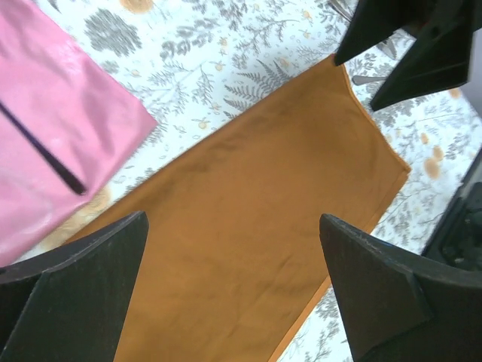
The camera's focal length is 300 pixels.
how far left-right is the cloth seen at (231,288) relative to the hand
Report lengths in cm. Answer in JSON. Use signs: + is right.
=> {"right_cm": -0.3}
Project the fingertip-to-cloth seen at (231,288) vector onto the approach axis: how long is it? Report lengths in cm. Answer in JSON.
=> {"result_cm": 3.6}
